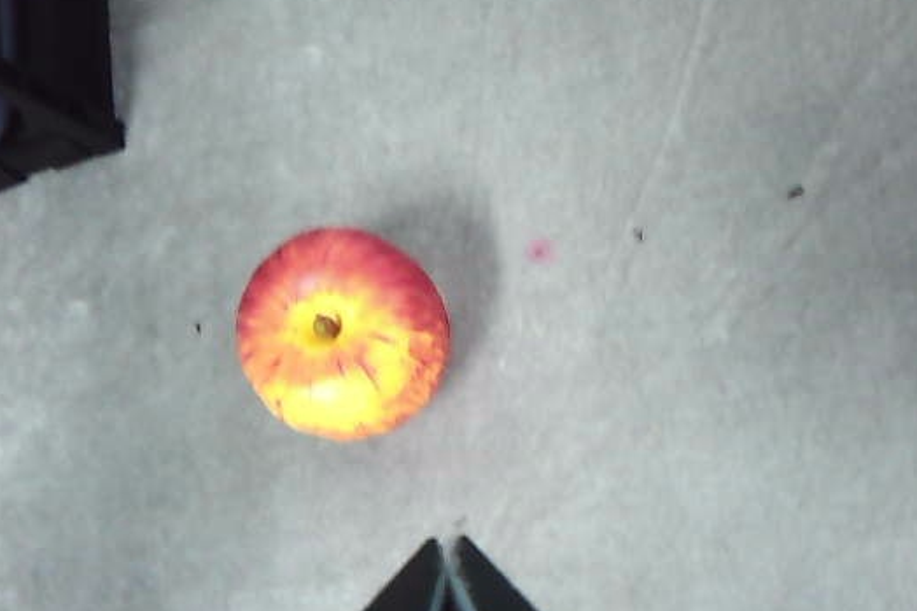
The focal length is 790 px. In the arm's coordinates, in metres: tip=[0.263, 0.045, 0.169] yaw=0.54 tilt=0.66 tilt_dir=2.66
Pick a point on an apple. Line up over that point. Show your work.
Apple: pixel (342, 333)
Spot straight below the gripper: (617, 556)
Offset right in the picture ~ -0.080 m
Offset up in the picture ~ 0.073 m
Picture right, in the arm's axes = (cos(yaw), sin(yaw)) = (cos(0.54), sin(0.54)) = (0.858, 0.514)
Picture up, in the arm's axes = (-sin(yaw), cos(yaw)) = (-0.514, 0.858)
Move = offset right * picture right + offset up * picture up = -0.080 * (0.858, 0.514) + 0.073 * (-0.514, 0.858) = (-0.106, 0.022) m
New position = tip + move = (0.263, 0.045) + (-0.106, 0.022) = (0.157, 0.067) m
Length of the move = sqrt((-0.106)**2 + 0.022**2) = 0.108 m
Lined up to begin with (within 0.02 m)? 0.108 >= 0.02, so no
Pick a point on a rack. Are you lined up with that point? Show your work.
Rack: pixel (28, 65)
Spot straight below the gripper: (617, 556)
Offset right in the picture ~ -0.241 m
Offset up in the picture ~ 0.207 m
Picture right, in the arm's axes = (cos(yaw), sin(yaw)) = (cos(0.54), sin(0.54)) = (0.858, 0.514)
Picture up, in the arm's axes = (-sin(yaw), cos(yaw)) = (-0.514, 0.858)
Move = offset right * picture right + offset up * picture up = -0.241 * (0.858, 0.514) + 0.207 * (-0.514, 0.858) = (-0.313, 0.054) m
New position = tip + move = (0.263, 0.045) + (-0.313, 0.054) = (-0.050, 0.099) m
Length of the move = sqrt((-0.313)**2 + 0.054**2) = 0.318 m
Lined up (within 0.02 m)? 0.318 >= 0.02, so no
